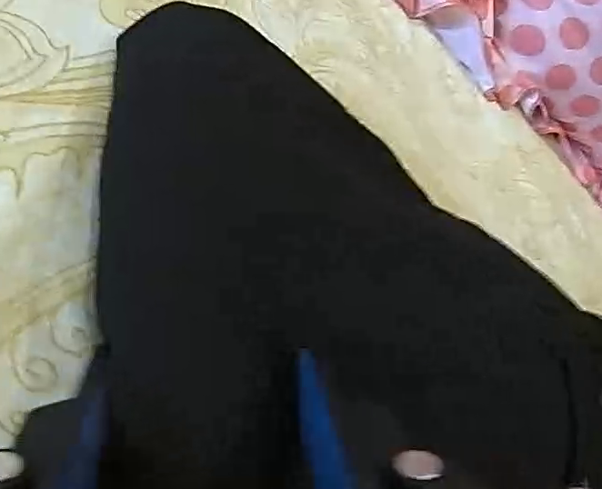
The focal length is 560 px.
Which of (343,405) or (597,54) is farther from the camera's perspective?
(597,54)

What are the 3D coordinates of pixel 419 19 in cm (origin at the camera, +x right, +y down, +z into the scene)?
(8.4, -14.9, 35.0)

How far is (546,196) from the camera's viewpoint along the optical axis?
1.294ft

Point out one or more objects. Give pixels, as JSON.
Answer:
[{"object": "black pants", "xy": [268, 214]}]

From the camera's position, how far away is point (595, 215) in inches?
19.44

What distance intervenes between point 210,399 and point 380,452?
47 mm

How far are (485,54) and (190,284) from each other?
0.316m

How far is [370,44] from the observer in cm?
28.6

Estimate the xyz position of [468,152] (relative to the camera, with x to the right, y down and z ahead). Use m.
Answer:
(0.101, -0.053, 0.319)

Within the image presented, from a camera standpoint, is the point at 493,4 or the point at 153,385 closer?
the point at 153,385

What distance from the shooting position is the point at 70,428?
84mm

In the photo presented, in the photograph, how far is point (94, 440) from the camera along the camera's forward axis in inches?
3.38

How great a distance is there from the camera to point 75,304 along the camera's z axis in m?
0.126

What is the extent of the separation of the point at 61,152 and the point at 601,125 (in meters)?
0.489

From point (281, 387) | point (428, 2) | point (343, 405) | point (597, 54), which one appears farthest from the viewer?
point (597, 54)

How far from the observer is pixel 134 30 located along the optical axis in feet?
0.546

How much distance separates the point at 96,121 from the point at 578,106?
0.443 m

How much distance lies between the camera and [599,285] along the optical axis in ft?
1.394
